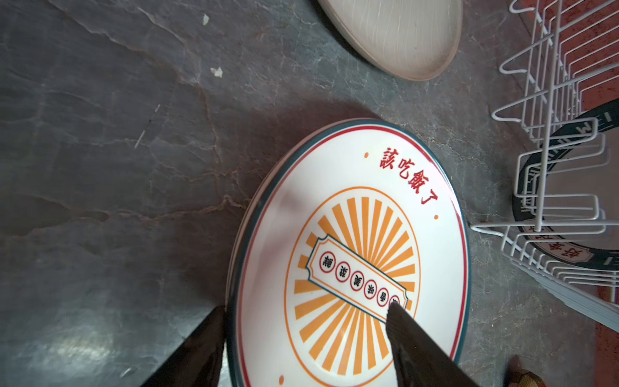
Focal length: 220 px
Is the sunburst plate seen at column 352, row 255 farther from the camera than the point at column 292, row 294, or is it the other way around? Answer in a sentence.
Given the sunburst plate seen at column 352, row 255 and the point at column 292, row 294, the farther one from the lens is the sunburst plate seen at column 352, row 255.
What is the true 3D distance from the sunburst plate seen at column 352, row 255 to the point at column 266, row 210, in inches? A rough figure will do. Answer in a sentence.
The distance from the sunburst plate seen at column 352, row 255 to the point at column 266, row 210 is 3 inches.
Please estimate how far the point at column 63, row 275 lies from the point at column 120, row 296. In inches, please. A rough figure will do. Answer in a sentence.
The distance separating the point at column 63, row 275 and the point at column 120, row 296 is roughly 1 inch.
